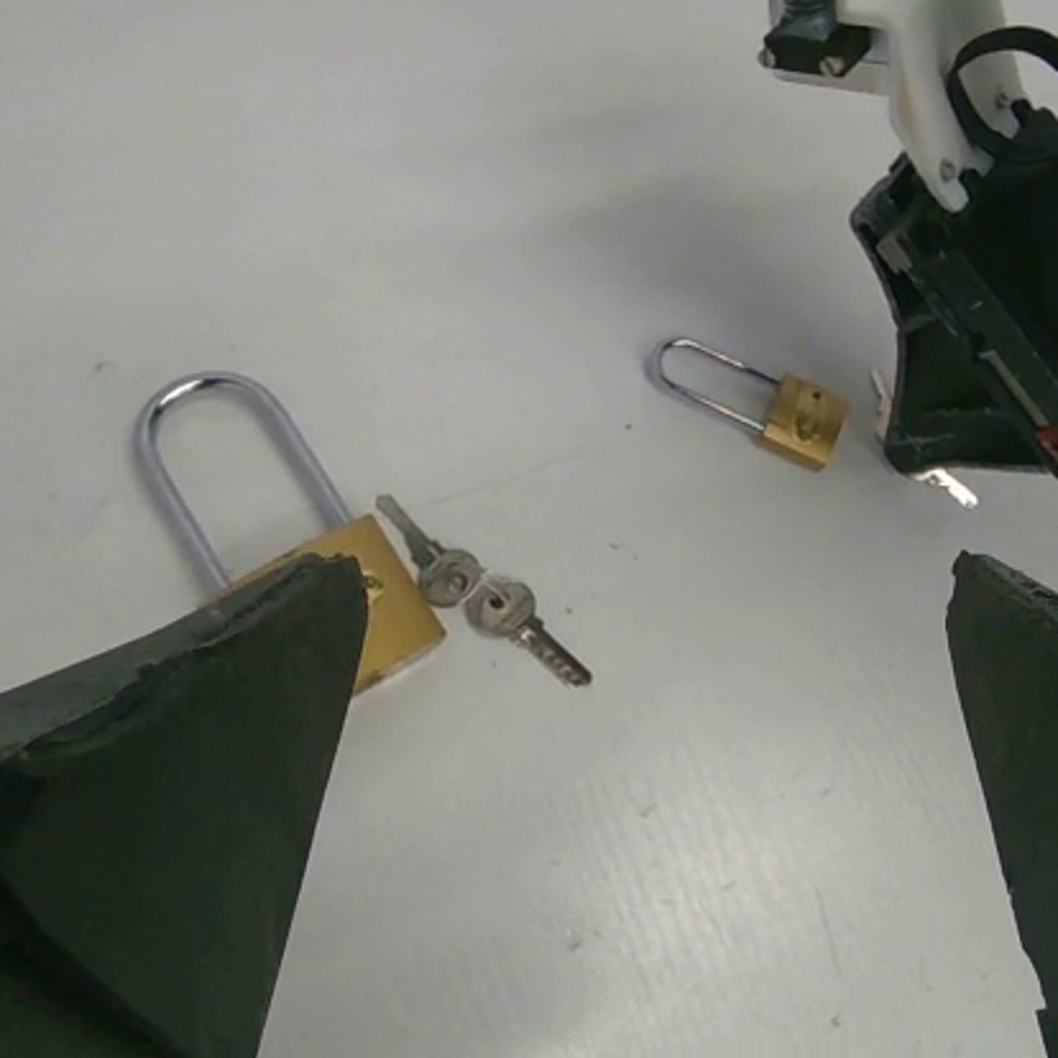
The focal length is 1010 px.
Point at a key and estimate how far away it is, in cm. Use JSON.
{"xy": [504, 604], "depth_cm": 31.6}
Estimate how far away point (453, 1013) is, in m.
0.27
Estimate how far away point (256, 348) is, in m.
0.33
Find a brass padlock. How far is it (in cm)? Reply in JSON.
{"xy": [798, 430], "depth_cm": 36.0}
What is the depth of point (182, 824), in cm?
9.4
